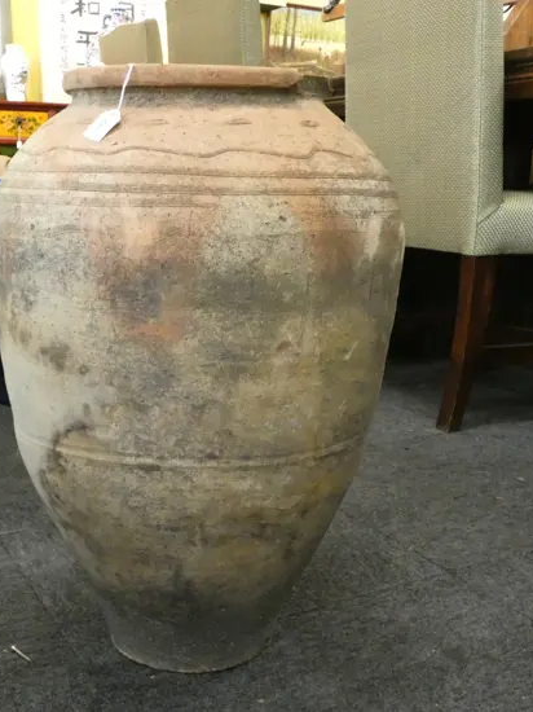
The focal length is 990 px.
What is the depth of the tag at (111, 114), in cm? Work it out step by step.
Edges: (133, 65), (85, 137)
Real size ≈ 7.5 cm
Size in the image = √((133 - 85)² + (137 - 65)²) = 87 px
Distance from the camera = focal length · real size / size in the image = 990 · 7.5 / 87 = 85.3 cm
